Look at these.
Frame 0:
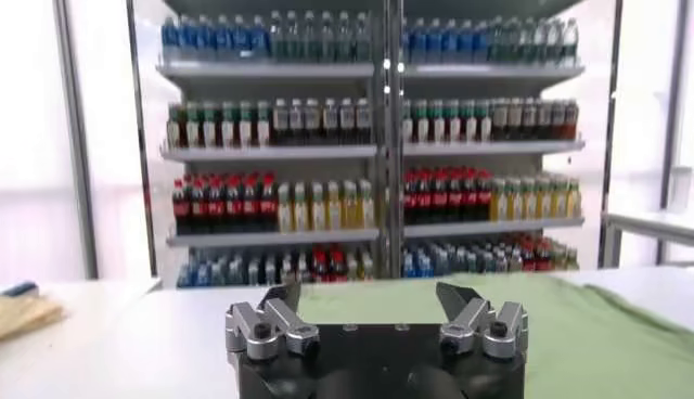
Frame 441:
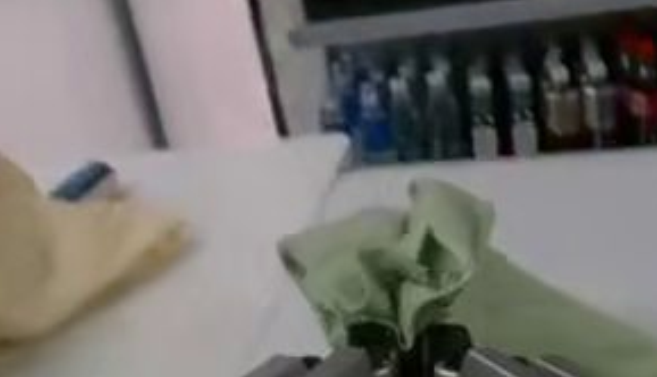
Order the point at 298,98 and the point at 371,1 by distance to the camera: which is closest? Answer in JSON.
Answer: {"value": "point at 371,1"}
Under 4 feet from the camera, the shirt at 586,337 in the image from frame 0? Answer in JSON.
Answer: {"value": true}
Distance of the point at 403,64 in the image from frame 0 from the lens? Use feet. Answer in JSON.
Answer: {"value_ft": 5.2}
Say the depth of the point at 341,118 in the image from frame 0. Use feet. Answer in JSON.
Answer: {"value_ft": 5.1}
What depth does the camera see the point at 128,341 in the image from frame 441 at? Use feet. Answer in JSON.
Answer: {"value_ft": 1.6}
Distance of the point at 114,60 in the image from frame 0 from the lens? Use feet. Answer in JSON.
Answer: {"value_ft": 6.6}
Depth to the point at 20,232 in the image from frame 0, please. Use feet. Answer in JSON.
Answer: {"value_ft": 6.7}
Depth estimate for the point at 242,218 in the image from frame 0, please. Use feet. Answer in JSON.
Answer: {"value_ft": 5.0}
